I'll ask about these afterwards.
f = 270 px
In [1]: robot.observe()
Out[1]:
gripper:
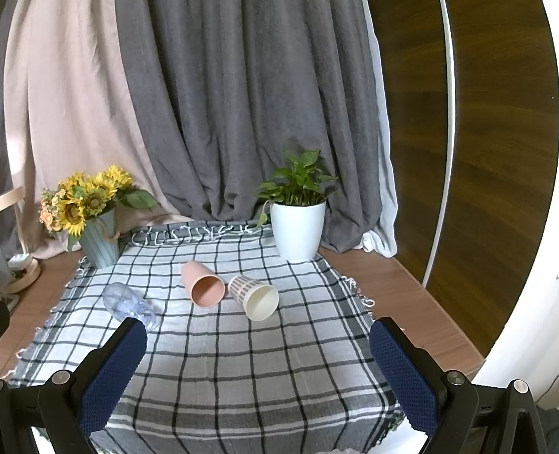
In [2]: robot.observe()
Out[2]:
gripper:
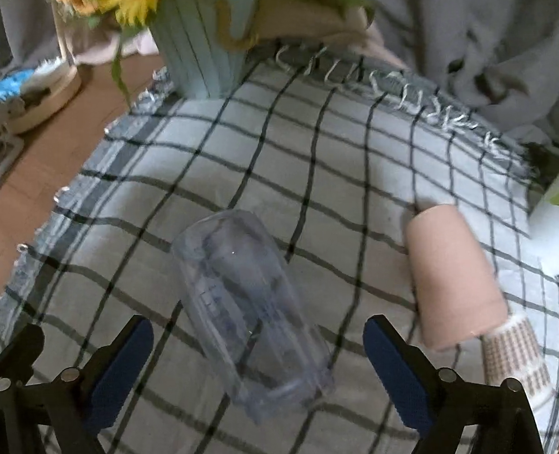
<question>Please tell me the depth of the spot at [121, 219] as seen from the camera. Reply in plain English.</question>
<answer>From the lens, the spot at [121, 219] is about 21.9 centimetres away.</answer>
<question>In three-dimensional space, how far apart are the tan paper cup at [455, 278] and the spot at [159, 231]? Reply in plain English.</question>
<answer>A straight line from the tan paper cup at [455, 278] to the spot at [159, 231] would be 23.9 centimetres long.</answer>
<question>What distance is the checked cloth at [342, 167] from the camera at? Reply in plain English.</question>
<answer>The checked cloth at [342, 167] is at a depth of 27.9 centimetres.</answer>
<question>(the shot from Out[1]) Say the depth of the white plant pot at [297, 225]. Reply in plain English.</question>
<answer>In camera coordinates, the white plant pot at [297, 225] has a depth of 65.2 centimetres.</answer>
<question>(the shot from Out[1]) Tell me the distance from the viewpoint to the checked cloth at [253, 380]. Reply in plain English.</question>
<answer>The camera sees the checked cloth at [253, 380] at a depth of 36.9 centimetres.</answer>
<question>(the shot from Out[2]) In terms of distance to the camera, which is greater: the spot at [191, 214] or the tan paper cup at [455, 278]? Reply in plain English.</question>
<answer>Between the spot at [191, 214] and the tan paper cup at [455, 278], the more distant from the lens is the spot at [191, 214].</answer>
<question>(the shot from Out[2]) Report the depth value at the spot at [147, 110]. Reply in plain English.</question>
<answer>The photo places the spot at [147, 110] at a depth of 30.5 centimetres.</answer>
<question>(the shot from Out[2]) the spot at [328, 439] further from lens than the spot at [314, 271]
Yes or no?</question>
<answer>No</answer>
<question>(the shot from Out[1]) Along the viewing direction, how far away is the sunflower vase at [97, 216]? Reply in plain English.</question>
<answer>From the look of it, the sunflower vase at [97, 216] is 58.8 centimetres from the camera.</answer>
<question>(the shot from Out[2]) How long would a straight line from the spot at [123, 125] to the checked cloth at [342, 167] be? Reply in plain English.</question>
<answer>From the spot at [123, 125] to the checked cloth at [342, 167] it is 27.2 centimetres.</answer>
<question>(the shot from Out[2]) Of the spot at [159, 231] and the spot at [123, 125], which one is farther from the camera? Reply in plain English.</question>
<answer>As for the spot at [123, 125] and the spot at [159, 231], the farther away is the spot at [123, 125].</answer>
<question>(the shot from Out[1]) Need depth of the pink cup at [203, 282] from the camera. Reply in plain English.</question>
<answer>The pink cup at [203, 282] is at a depth of 55.6 centimetres.</answer>
